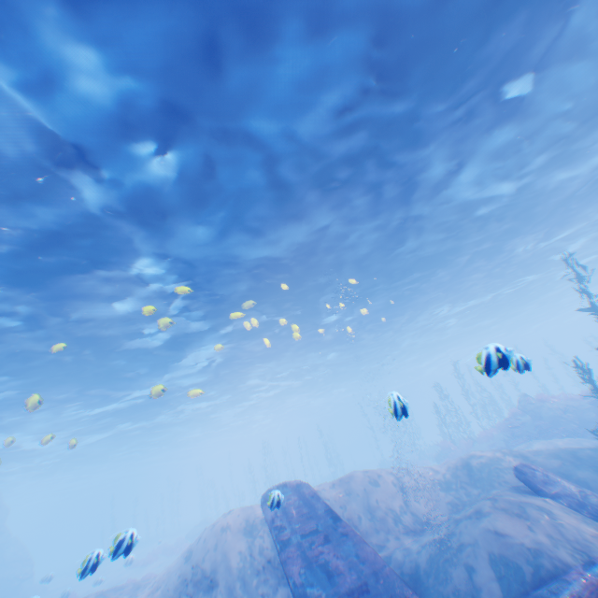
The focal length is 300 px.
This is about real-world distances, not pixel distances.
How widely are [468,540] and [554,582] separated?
165cm

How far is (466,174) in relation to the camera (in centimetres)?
1277

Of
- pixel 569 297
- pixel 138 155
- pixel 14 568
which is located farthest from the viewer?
pixel 569 297

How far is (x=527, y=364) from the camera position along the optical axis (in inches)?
253

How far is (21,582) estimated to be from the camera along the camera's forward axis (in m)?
28.0

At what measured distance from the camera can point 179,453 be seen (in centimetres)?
6931

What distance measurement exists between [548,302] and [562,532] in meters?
45.0

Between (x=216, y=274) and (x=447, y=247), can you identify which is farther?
(x=447, y=247)

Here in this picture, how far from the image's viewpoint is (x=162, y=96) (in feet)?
23.3

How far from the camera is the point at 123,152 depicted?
314 inches

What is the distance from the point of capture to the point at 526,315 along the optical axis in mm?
44656

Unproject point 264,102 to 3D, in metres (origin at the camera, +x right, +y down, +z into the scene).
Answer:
(-0.90, -5.19, 7.89)

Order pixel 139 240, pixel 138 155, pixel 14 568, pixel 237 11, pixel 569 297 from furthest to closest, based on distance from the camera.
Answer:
pixel 569 297 > pixel 14 568 > pixel 139 240 > pixel 138 155 > pixel 237 11

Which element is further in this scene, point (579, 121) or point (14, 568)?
point (14, 568)

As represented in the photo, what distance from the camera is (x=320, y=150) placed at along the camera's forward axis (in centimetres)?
967

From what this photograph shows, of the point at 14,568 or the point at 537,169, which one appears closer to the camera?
the point at 537,169

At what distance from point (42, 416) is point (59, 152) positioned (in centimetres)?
2439

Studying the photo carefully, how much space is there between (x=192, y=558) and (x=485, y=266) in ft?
80.9

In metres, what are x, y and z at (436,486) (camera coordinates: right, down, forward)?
(5.23, 7.11, 11.35)

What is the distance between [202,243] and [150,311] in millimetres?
3390

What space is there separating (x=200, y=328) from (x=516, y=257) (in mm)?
23599

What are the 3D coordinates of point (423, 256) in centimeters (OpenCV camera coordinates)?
(762, -260, 1827)

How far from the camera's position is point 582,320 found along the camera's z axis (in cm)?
7169
